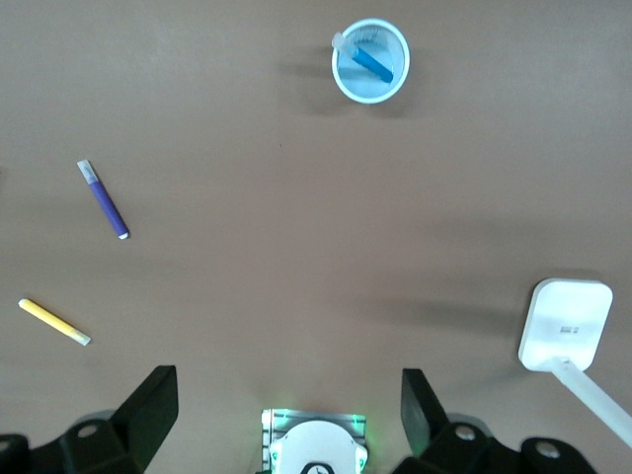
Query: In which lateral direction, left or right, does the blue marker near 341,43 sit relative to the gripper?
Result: The answer is right.
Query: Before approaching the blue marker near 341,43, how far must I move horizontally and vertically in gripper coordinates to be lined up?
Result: It's 4.0 cm to the right and 24.9 cm up in the gripper's frame.
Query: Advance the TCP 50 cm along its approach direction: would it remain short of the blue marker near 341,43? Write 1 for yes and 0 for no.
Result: 0
